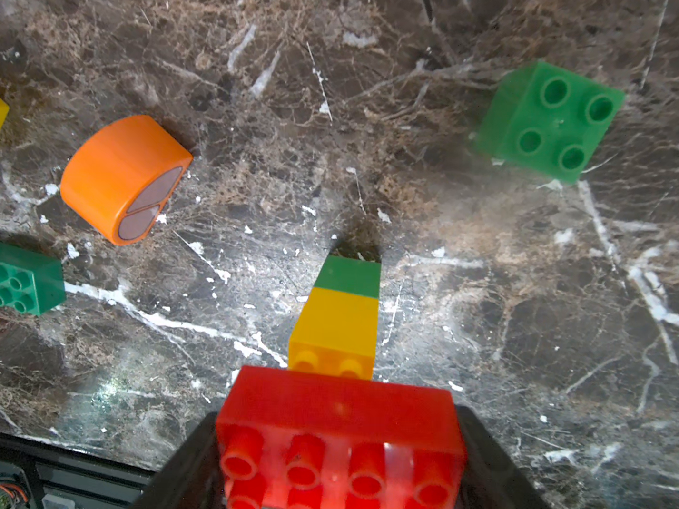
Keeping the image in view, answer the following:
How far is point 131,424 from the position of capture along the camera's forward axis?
0.267 metres

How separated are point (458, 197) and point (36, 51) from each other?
9.41 inches

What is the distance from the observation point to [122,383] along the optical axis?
0.251 metres

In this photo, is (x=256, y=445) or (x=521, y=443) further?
(x=521, y=443)

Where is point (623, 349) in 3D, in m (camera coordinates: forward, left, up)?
(0.181, -0.158, -0.049)

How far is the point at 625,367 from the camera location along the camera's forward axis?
0.604 feet

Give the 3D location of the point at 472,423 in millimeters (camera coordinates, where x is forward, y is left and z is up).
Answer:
(87, -36, -42)

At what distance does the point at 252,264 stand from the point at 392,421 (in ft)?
0.443

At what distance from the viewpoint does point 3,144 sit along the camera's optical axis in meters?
0.193

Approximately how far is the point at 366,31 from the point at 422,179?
0.070 meters

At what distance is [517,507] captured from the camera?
0.205 feet

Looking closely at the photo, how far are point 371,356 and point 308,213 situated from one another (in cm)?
8.9

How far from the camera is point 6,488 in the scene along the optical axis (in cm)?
29.7

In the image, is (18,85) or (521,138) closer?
(521,138)

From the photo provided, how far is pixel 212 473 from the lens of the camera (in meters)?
0.083

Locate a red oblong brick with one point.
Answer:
(338,434)

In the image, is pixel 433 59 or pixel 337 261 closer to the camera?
pixel 433 59

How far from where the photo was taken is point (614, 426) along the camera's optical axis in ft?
0.653
